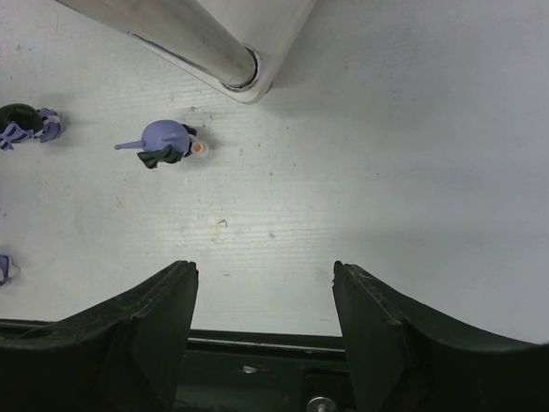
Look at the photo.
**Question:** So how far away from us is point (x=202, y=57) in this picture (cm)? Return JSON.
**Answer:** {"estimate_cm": 15.8}

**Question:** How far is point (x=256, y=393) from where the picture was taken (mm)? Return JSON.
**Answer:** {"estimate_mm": 357}

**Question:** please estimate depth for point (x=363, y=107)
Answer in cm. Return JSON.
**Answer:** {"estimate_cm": 29.3}

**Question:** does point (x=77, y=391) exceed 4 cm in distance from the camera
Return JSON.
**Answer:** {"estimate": true}

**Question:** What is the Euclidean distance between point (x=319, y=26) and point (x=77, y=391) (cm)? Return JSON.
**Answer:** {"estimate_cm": 29.4}

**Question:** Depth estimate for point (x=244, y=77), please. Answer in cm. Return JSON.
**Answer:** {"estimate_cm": 22.3}

